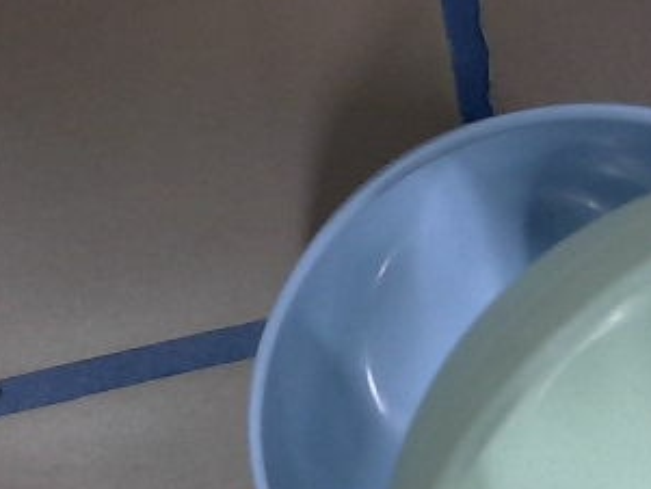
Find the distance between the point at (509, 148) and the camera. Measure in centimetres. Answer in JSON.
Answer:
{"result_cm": 24.3}
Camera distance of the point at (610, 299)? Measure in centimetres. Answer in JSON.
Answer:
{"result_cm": 14.0}
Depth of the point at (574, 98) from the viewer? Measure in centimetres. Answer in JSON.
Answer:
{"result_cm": 25.2}
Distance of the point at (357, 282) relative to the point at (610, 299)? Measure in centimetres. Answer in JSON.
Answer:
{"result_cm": 11.1}
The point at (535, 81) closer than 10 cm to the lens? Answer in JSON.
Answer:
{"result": false}
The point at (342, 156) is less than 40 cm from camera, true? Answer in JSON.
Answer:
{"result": true}
